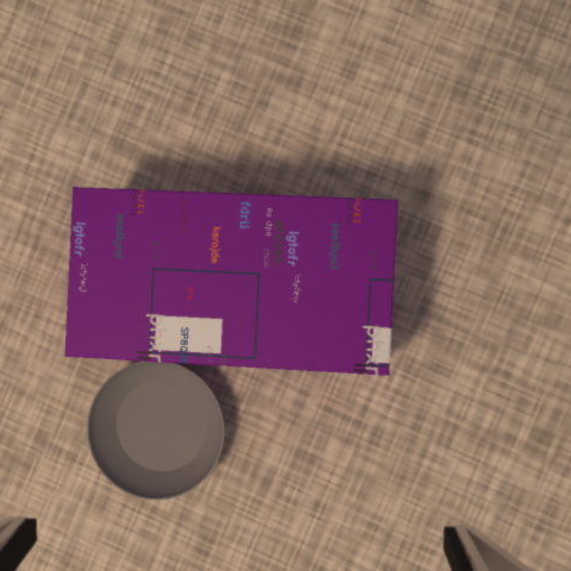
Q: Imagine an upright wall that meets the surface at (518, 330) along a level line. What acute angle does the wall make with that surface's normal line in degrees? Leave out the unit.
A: 0
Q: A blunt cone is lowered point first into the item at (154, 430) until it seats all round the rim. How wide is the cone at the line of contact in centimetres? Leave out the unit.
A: 8
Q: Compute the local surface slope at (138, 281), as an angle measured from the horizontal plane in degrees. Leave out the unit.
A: 0
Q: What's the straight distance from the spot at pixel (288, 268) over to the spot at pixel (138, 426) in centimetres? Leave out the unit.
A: 15
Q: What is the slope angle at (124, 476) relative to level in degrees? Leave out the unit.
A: 52
